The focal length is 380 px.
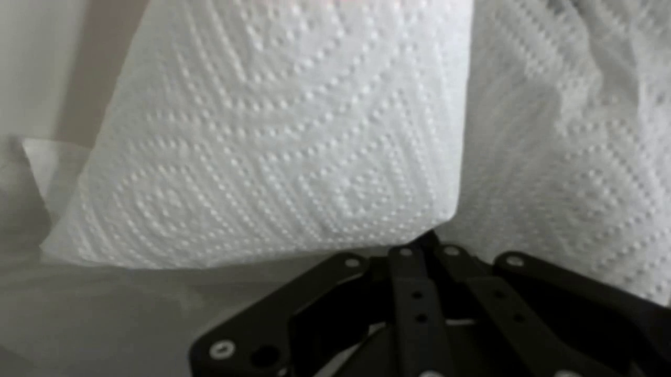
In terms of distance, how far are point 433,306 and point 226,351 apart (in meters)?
0.05

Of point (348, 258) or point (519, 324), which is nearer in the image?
point (519, 324)

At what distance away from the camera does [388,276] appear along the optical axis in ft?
0.39

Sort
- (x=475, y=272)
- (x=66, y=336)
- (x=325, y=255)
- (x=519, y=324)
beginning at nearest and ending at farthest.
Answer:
(x=519, y=324) → (x=475, y=272) → (x=325, y=255) → (x=66, y=336)

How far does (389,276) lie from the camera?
114 millimetres

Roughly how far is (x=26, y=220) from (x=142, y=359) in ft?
0.27

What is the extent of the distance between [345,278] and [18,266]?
0.13 metres

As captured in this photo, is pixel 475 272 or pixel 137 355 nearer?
pixel 475 272

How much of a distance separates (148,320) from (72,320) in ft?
0.10

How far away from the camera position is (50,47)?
12.0 centimetres

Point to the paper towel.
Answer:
(294, 135)

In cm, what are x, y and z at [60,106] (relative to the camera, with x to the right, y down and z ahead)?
(-9.2, -2.8, 12.8)

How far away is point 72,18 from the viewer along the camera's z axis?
0.12 m

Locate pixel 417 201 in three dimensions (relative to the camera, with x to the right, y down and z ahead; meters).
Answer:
(0.026, 0.004, 0.126)

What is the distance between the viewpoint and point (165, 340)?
7.11 inches

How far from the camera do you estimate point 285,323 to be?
0.09 metres

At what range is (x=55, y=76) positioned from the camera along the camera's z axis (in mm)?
124

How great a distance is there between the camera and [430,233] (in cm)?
14.2
